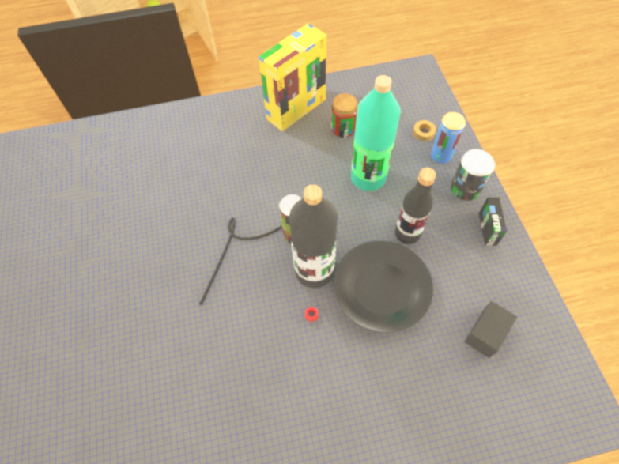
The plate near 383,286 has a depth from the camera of 103.2 cm.
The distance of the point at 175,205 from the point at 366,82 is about 63.1 cm.
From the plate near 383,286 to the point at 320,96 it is 56.0 cm.
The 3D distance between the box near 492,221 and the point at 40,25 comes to 175.1 cm.
